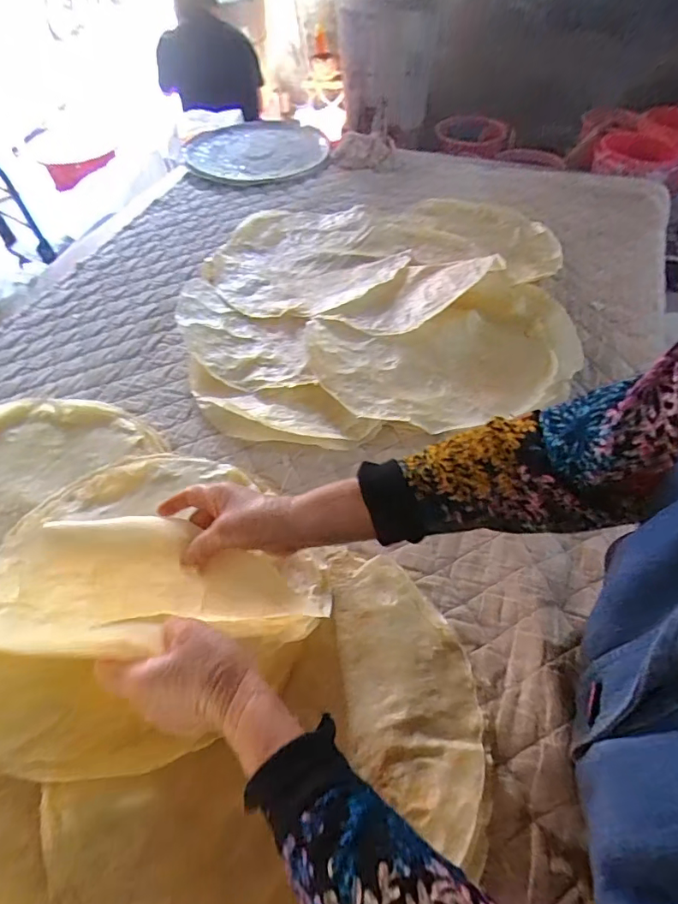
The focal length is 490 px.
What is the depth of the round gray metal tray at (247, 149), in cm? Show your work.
Edge pixels: (183, 162), (330, 144)
Actual span ≈ 36.6 cm
Apparent span = √((330 - 183)² + (162 - 144)²) = 148 px
Depth = focal length · actual span / apparent span = 490 · 36.6 / 148 = 121.2 cm
